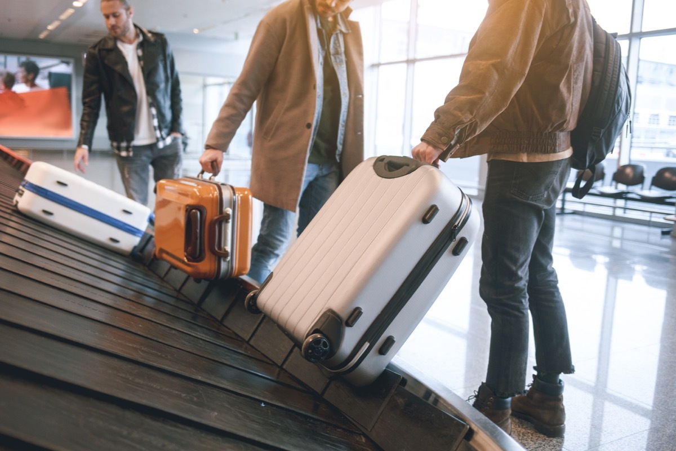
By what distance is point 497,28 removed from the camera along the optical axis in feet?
5.17

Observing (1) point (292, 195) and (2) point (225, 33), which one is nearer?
(1) point (292, 195)

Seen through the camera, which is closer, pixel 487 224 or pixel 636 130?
pixel 487 224

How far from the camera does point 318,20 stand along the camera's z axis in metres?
2.51

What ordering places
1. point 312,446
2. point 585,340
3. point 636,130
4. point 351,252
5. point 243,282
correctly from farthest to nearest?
1. point 636,130
2. point 585,340
3. point 243,282
4. point 351,252
5. point 312,446

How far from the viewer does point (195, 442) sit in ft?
3.22

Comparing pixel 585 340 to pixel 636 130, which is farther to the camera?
pixel 636 130

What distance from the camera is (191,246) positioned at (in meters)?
2.23

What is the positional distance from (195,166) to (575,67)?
15.2 meters

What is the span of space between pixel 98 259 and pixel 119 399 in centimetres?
182

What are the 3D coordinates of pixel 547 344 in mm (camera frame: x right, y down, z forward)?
(707, 401, 1938)

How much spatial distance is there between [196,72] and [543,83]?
743 inches

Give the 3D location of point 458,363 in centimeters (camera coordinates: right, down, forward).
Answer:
(54, 62, 256)

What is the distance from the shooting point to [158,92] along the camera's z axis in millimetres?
3867

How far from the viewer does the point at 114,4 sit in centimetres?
346

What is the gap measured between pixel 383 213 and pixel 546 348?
0.90 meters

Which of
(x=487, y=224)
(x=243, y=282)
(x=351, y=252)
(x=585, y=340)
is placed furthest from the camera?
(x=585, y=340)

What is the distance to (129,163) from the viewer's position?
12.6 ft

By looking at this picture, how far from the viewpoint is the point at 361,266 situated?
4.42 ft

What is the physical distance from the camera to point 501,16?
158cm

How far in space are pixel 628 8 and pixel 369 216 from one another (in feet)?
29.4

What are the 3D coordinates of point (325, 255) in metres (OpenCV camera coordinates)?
(-0.03, 0.08, 1.52)

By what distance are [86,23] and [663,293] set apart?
16.3m
